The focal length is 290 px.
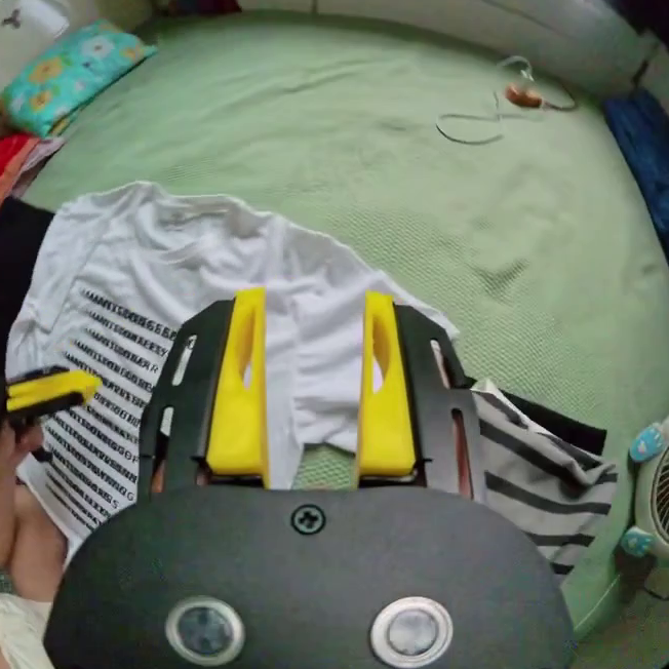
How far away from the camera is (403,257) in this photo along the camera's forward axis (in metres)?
0.415

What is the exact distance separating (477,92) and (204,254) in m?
0.843

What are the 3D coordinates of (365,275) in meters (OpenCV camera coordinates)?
(0.045, -0.084, 0.405)

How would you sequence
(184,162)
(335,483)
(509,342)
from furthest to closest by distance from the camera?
1. (184,162)
2. (509,342)
3. (335,483)

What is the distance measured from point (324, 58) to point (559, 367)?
0.971 meters

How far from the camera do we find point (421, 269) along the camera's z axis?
16.08 inches

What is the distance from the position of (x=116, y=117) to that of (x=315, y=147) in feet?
2.161

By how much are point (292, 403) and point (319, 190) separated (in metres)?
0.345

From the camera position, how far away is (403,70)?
1.925 ft

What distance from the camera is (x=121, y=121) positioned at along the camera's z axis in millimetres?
519

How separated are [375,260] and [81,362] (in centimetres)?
51.4

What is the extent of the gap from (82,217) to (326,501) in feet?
2.204

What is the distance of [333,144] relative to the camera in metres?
0.488

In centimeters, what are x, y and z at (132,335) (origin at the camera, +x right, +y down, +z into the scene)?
(-31.3, 0.8, 38.1)

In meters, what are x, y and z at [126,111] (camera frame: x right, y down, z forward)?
(-0.611, -0.635, 0.531)

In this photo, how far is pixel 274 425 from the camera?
0.336m

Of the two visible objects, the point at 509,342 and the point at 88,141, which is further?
the point at 88,141

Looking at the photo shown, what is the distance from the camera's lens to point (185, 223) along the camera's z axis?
1.359 ft

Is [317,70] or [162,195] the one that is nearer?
[162,195]

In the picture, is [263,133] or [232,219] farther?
[263,133]

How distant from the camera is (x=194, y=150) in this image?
467 millimetres

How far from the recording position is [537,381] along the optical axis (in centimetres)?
36.5

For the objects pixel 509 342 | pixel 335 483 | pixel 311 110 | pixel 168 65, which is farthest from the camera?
pixel 168 65
